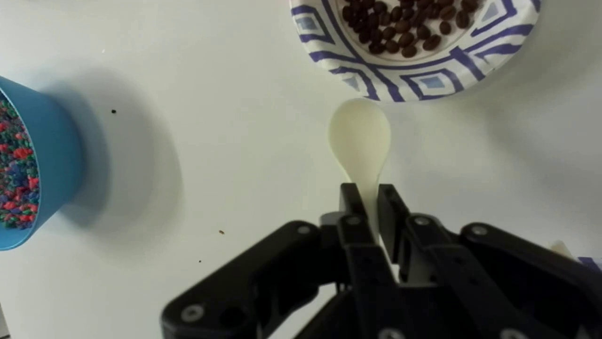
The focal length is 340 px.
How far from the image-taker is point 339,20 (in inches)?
9.48

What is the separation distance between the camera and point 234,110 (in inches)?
11.36

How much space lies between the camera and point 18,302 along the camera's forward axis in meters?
0.452

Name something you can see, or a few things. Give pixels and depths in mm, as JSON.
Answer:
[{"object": "pale cream spoon", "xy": [359, 134], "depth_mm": 199}, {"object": "patterned bowl", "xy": [423, 84], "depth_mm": 215}]

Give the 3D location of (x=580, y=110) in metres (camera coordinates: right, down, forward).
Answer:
(0.171, -0.037, 0.213)

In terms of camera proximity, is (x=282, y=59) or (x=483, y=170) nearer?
(x=483, y=170)

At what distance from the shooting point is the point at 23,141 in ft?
1.060

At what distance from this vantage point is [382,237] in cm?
15.8

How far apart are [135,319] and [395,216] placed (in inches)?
14.36

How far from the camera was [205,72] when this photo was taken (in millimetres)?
289

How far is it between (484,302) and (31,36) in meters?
0.434

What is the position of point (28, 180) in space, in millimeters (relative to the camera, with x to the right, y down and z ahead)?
(-262, 9, 329)

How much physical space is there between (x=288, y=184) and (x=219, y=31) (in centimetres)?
13.5

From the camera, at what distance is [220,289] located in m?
0.091

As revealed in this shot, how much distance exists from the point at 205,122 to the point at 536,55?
247 millimetres

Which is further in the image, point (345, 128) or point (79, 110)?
point (79, 110)

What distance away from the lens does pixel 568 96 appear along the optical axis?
0.214 meters

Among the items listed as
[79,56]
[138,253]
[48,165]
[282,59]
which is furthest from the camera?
[138,253]
